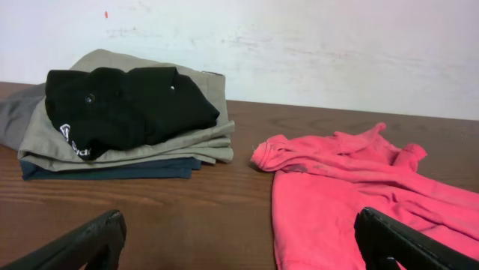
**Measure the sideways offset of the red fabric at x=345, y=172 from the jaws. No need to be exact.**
right by 17 cm

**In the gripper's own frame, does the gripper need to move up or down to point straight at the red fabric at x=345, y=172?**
down

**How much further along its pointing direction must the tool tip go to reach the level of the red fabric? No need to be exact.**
26 cm

